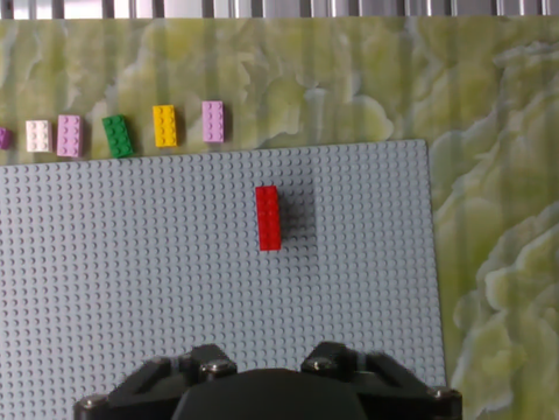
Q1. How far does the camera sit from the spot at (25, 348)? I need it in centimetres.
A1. 41.3cm

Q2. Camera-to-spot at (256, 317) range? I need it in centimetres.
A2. 42.2cm

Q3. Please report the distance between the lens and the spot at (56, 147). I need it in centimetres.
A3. 41.9cm

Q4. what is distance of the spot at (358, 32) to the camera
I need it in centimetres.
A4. 43.2cm

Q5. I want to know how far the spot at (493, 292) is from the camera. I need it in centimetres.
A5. 43.5cm

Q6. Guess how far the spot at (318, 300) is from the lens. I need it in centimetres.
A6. 42.4cm

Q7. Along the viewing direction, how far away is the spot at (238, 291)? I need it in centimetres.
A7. 42.1cm

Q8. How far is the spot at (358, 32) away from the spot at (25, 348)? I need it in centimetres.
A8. 36.6cm

